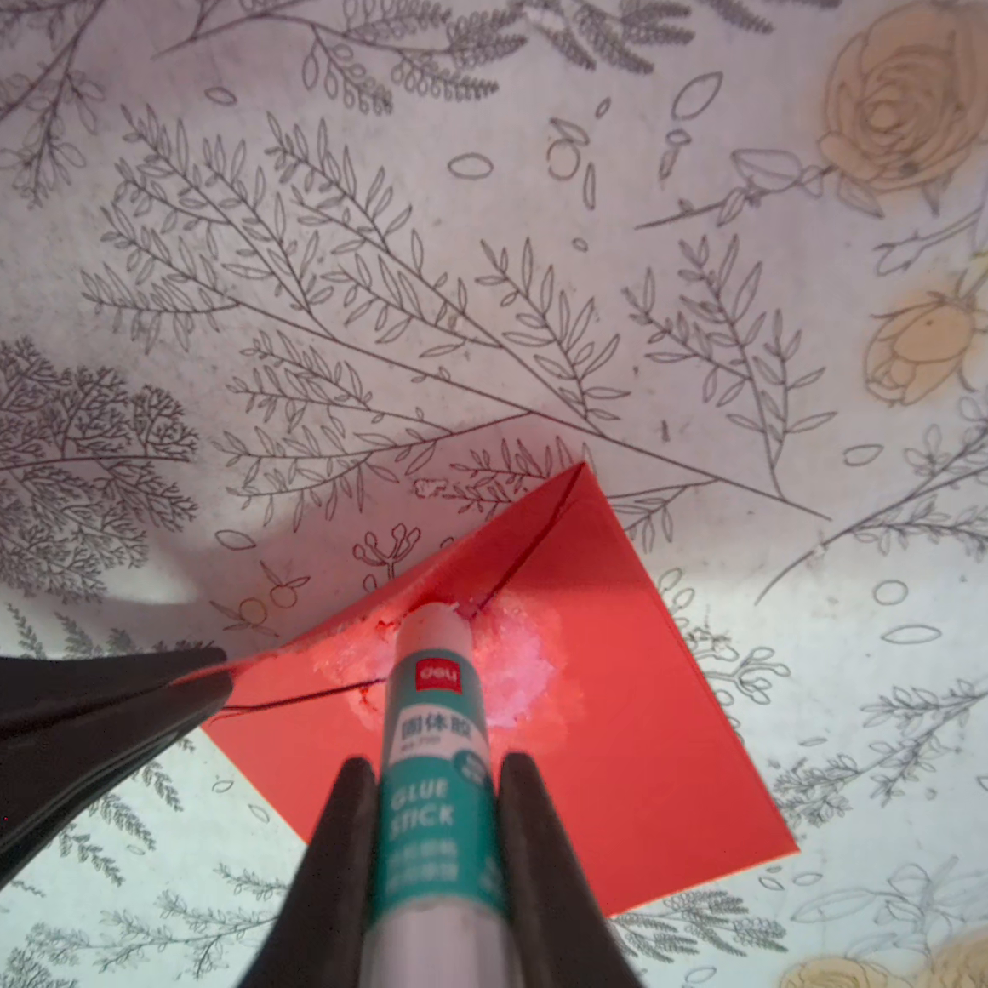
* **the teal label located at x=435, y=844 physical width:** 15mm
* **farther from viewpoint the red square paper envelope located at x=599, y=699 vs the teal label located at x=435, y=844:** the red square paper envelope
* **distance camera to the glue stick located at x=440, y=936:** 61mm
